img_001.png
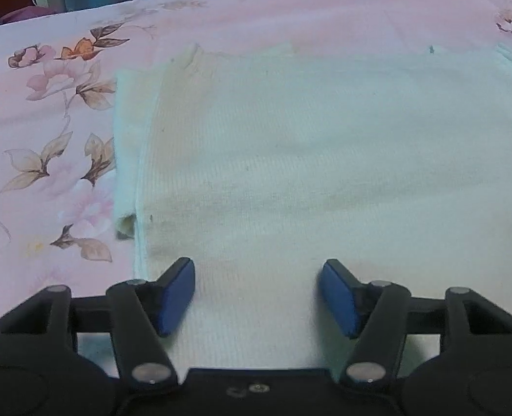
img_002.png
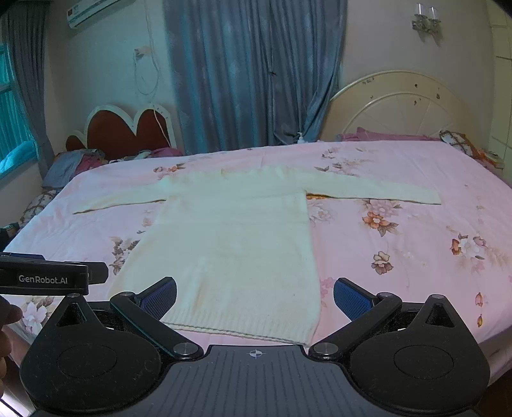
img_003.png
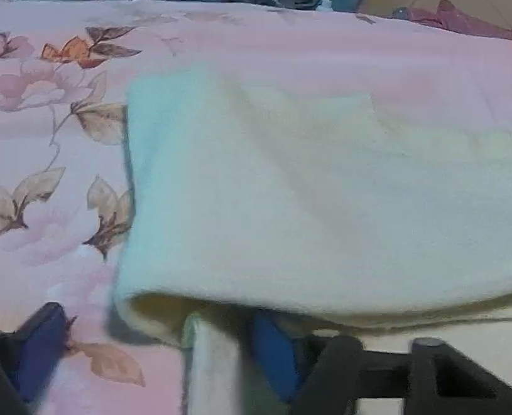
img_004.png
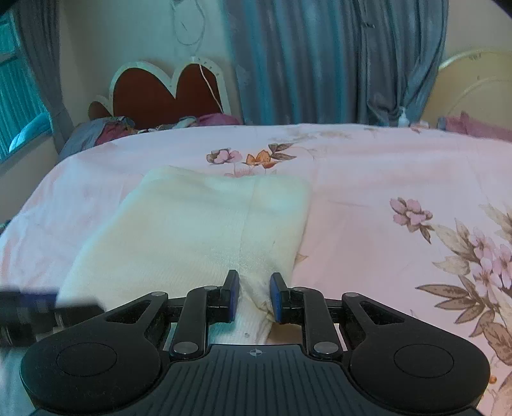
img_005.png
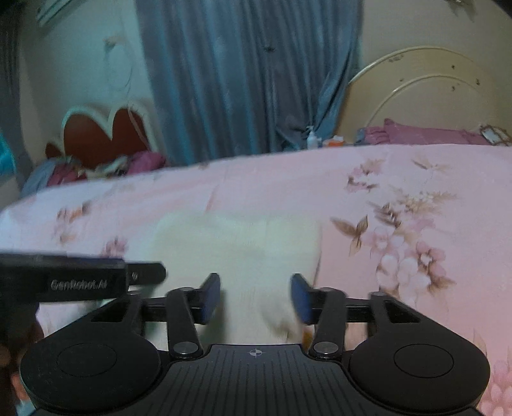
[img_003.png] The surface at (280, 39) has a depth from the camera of 14.0 inches.
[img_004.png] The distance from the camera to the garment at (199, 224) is 6.7 inches.
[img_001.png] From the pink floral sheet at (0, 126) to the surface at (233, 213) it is 8.3 inches.
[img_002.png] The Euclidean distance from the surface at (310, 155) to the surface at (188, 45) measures 58.2 inches.
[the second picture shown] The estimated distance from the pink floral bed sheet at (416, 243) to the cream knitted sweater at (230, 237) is 14.6 inches.
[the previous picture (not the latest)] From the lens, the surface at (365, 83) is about 43.0 inches away.
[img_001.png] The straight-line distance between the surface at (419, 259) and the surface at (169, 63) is 9.1 inches.
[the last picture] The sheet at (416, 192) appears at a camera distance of 11.5 inches.
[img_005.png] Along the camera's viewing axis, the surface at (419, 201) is 10.9 inches out.
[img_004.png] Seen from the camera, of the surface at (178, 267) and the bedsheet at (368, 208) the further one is the bedsheet at (368, 208).
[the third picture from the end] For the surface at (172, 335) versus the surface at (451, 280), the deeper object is the surface at (451, 280).
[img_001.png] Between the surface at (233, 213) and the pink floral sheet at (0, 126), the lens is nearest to the surface at (233, 213).
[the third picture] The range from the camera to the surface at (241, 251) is 6.0 inches.
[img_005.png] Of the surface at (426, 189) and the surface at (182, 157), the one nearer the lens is the surface at (426, 189).
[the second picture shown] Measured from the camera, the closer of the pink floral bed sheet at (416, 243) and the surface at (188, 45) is the pink floral bed sheet at (416, 243).
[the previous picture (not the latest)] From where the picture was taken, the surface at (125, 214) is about 7.7 inches away.
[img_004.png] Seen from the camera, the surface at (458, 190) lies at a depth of 8.5 inches.
